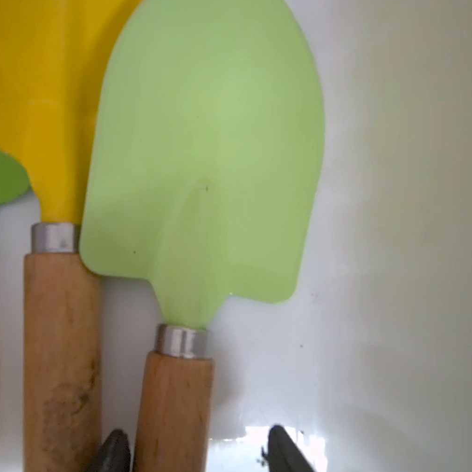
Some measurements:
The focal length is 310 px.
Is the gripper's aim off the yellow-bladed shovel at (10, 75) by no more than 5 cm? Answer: no
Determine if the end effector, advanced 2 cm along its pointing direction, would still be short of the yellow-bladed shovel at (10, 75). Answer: yes
